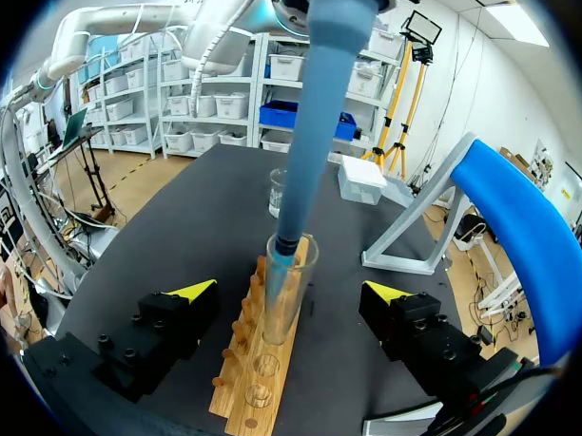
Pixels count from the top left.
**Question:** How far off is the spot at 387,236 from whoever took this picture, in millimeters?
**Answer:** That's 295 mm.

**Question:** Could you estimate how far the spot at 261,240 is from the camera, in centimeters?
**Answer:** Maybe 35.1 cm.

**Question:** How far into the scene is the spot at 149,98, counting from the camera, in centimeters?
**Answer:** Depth: 185.0 cm.

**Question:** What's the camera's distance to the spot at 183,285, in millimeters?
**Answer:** 257 mm.

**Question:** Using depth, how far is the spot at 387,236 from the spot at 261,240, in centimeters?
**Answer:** ~21.5 cm

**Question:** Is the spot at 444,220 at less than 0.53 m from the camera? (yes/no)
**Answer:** no

